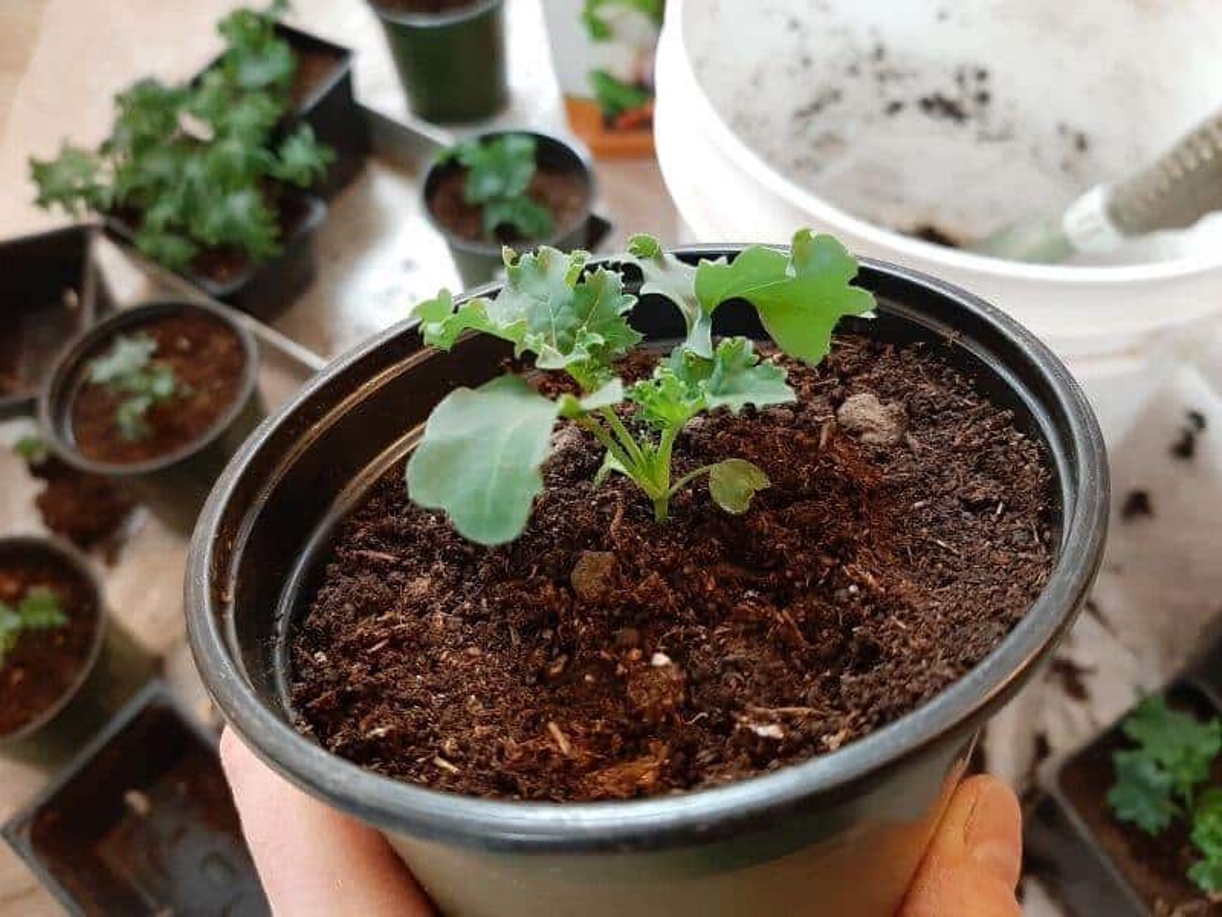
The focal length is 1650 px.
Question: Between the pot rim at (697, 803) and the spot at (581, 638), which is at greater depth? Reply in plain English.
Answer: The spot at (581, 638) is farther.

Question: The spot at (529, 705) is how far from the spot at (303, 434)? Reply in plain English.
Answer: That's roughly 5.4 centimeters.

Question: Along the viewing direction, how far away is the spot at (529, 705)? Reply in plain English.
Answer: Around 22.5 centimeters.

